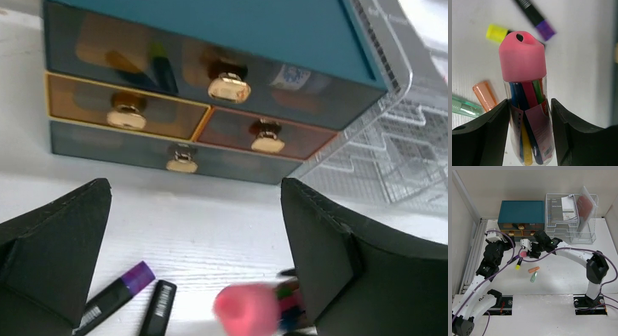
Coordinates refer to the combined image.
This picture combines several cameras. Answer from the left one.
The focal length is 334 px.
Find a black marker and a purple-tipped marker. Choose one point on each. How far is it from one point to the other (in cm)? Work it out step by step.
Black marker: pixel (154, 314), depth: about 35.7 cm
Purple-tipped marker: pixel (114, 297), depth: about 35.0 cm
Difference in the image plane: about 4.6 cm
Depth difference = 35.7 - 35.0 = 0.7 cm
Distance = sqrt(difference in the image plane^2 + depth difference^2) = sqrt(4.6^2 + 0.7^2) = 4.7 cm
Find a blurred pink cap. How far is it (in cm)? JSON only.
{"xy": [248, 319], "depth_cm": 24.2}
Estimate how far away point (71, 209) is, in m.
0.108
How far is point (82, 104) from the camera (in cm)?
34.0
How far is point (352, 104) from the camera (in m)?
0.352
